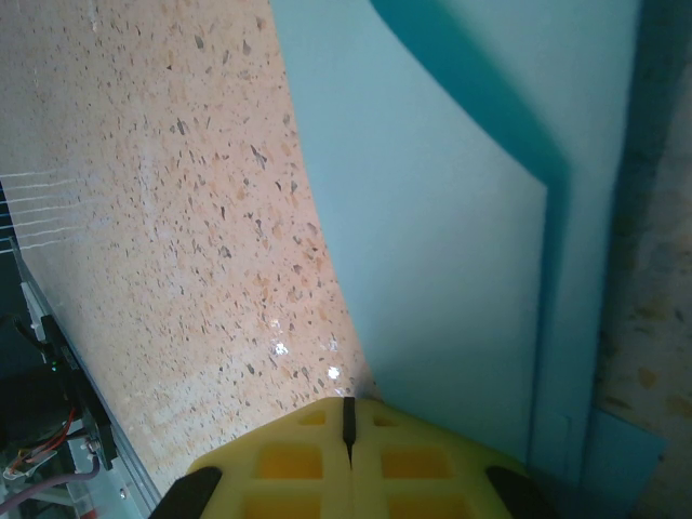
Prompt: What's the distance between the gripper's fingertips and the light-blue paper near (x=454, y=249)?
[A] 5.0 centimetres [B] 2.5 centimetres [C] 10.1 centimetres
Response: [A]

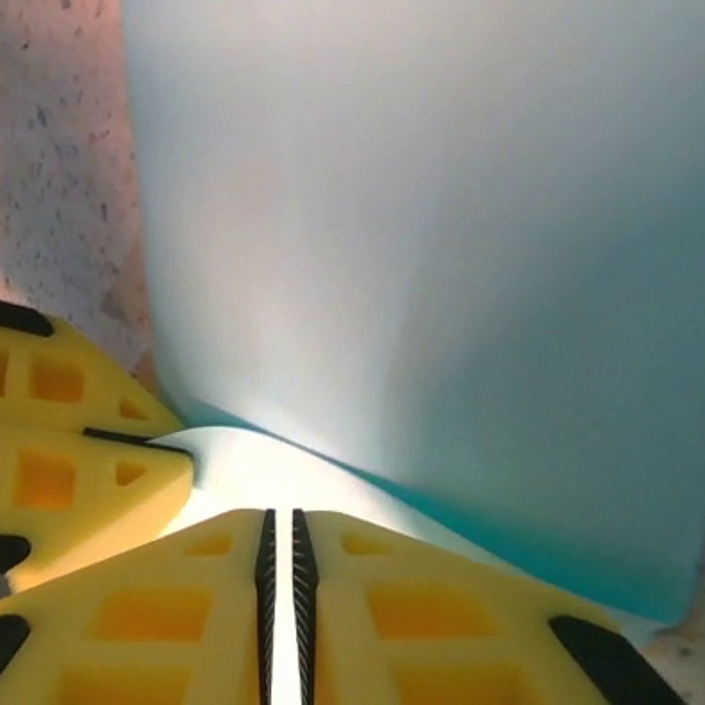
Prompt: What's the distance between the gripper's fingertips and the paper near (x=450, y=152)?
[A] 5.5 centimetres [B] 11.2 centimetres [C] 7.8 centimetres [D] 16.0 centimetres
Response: [A]

